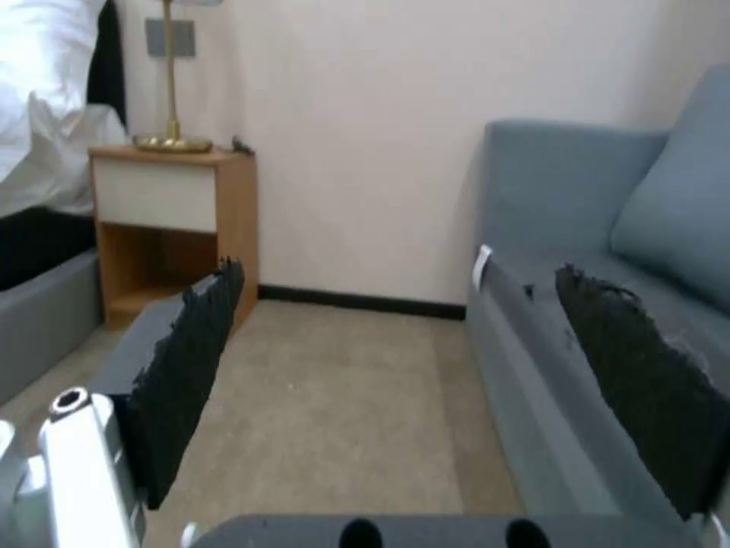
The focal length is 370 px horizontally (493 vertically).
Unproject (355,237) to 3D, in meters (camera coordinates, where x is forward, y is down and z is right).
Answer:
(1.413, -0.107, -0.039)

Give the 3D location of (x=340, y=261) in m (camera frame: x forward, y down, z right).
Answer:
(1.436, -0.038, -0.098)

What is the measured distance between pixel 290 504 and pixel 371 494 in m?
0.160

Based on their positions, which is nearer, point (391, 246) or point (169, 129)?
point (169, 129)

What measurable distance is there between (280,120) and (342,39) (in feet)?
1.016

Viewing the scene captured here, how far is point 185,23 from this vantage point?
1.311 meters

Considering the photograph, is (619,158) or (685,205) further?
(619,158)

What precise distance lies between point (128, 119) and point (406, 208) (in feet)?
3.530

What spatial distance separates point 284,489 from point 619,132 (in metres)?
1.199

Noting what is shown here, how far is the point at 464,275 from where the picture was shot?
1.411 metres

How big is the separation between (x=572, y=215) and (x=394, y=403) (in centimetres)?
71.4

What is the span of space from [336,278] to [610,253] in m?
0.922

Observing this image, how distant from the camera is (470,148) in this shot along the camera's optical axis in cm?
131.6

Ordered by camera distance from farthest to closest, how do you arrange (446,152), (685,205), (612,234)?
(446,152)
(612,234)
(685,205)

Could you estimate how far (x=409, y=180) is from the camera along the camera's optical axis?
1356mm

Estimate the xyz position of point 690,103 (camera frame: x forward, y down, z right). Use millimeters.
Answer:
(1025, -359, 906)

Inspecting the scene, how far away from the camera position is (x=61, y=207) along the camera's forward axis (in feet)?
3.465

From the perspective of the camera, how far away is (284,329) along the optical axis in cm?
128.9

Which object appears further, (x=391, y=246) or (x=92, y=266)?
(x=391, y=246)

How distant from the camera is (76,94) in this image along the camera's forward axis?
1123mm

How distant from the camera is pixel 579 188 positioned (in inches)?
44.98

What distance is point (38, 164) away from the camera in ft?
2.861

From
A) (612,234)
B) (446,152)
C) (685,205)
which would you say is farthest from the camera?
(446,152)
